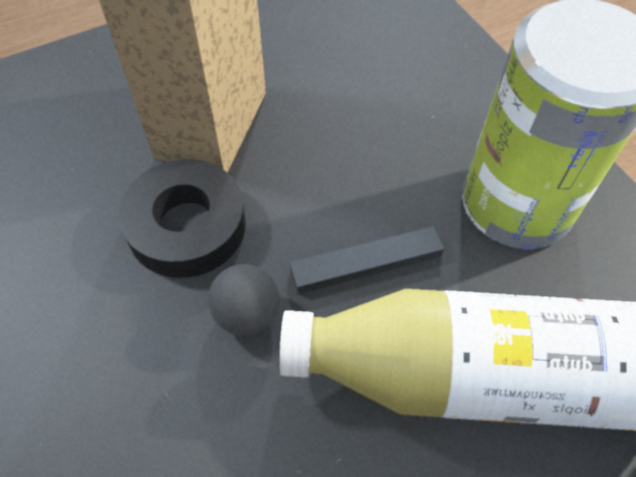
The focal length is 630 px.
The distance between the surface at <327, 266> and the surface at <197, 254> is 0.070 m.
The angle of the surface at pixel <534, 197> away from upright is 0 degrees.
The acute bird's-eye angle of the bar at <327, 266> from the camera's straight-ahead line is 73 degrees.
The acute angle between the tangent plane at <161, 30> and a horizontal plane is 90 degrees.
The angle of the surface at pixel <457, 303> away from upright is 61 degrees.
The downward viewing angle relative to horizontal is 59 degrees.
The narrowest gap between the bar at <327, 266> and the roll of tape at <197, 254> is 0.033 m.
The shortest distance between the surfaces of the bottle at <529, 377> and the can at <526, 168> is 0.046 m.
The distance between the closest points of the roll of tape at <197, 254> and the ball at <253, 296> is 0.016 m.
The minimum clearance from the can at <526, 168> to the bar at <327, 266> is 0.024 m.
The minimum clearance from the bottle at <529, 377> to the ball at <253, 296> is 0.009 m.
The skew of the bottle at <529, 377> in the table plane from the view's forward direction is 87 degrees.
